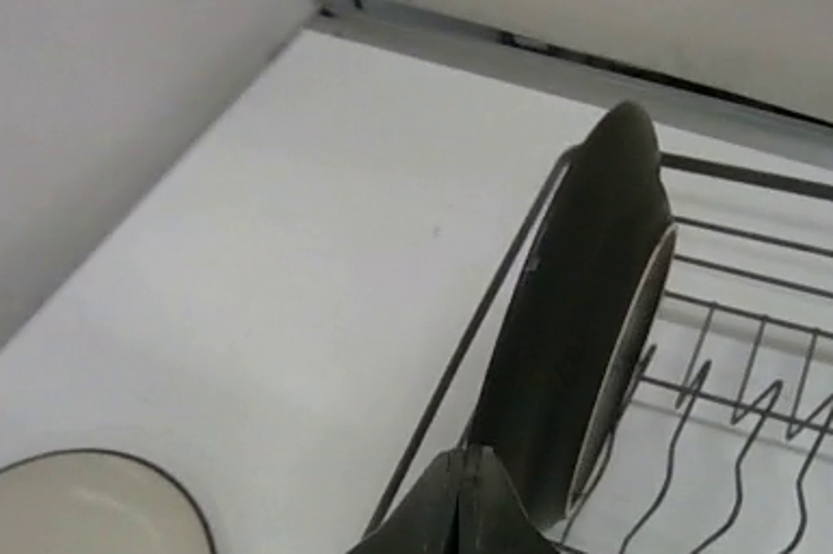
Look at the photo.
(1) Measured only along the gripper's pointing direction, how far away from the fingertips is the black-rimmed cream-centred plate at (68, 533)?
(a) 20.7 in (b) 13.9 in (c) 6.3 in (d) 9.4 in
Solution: (c)
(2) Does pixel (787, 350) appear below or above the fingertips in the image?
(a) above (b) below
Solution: (a)
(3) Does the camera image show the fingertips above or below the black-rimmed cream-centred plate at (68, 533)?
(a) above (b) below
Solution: (a)
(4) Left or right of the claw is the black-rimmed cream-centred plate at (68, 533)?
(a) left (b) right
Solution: (a)
